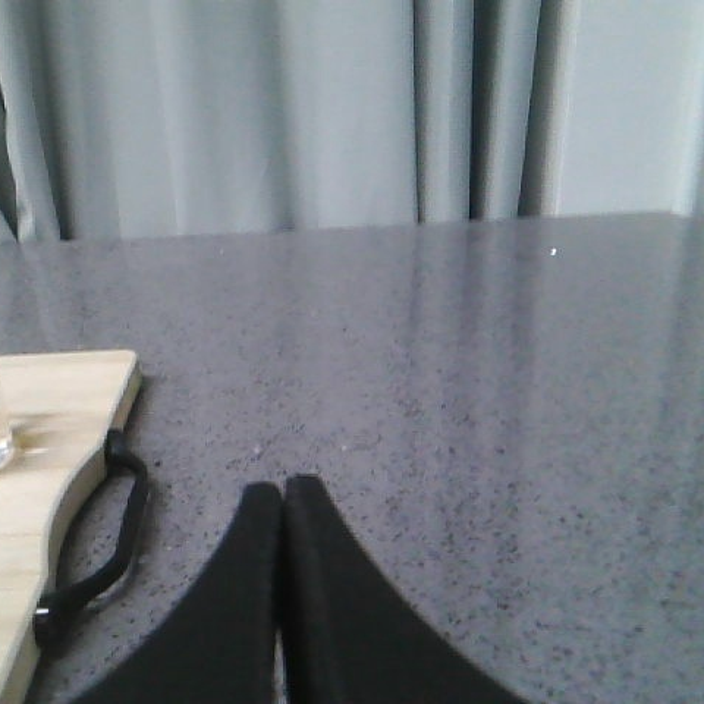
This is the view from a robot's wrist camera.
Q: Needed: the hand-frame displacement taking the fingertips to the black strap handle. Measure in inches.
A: Left: 2.7 inches, down: 3.2 inches, forward: 3.0 inches.
